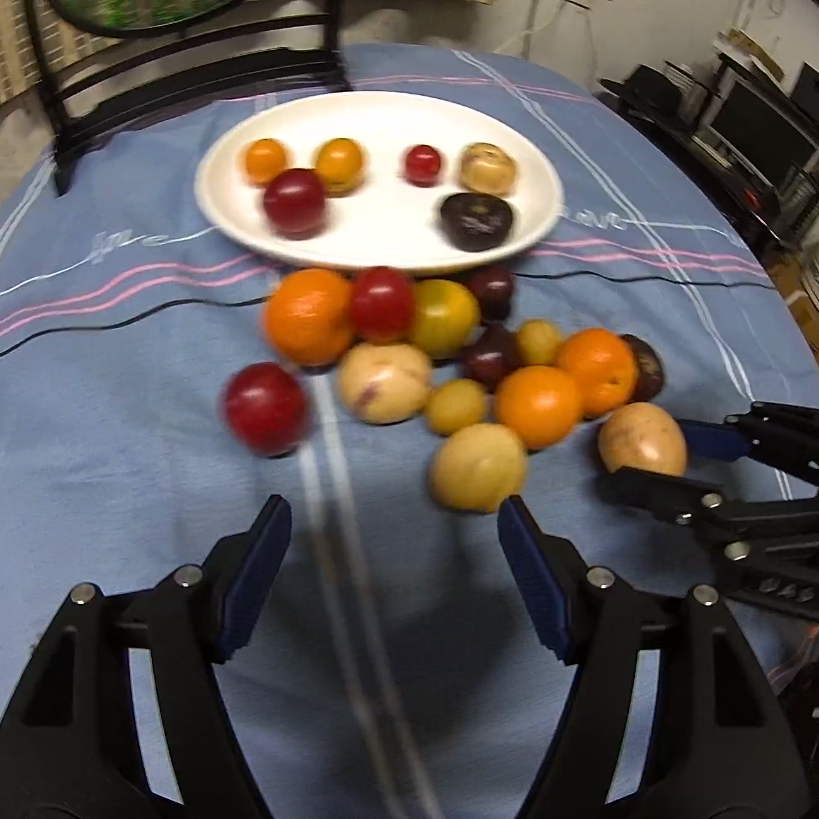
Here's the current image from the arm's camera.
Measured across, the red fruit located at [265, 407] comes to 4 centimetres.
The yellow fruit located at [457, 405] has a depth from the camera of 16 centimetres.
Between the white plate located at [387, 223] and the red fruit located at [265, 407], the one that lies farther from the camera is the white plate.
